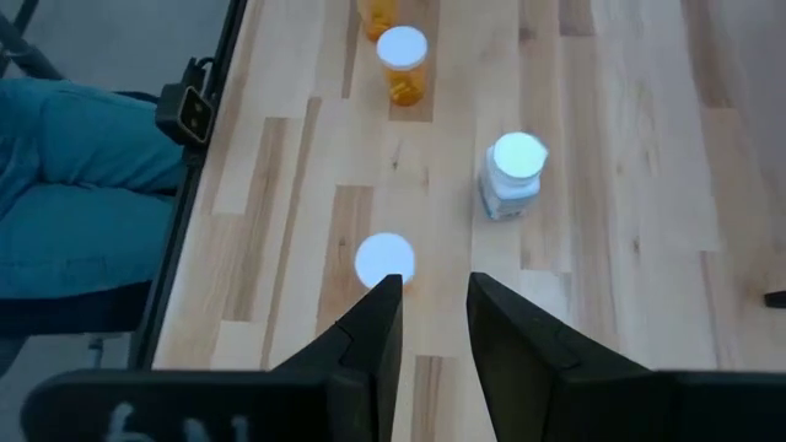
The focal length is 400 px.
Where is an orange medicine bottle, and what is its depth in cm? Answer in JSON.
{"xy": [402, 44], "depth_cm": 36.4}
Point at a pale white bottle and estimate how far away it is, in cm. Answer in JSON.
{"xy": [513, 160], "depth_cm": 29.9}
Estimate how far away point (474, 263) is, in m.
0.362
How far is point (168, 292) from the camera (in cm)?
37.3
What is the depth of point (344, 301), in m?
0.359
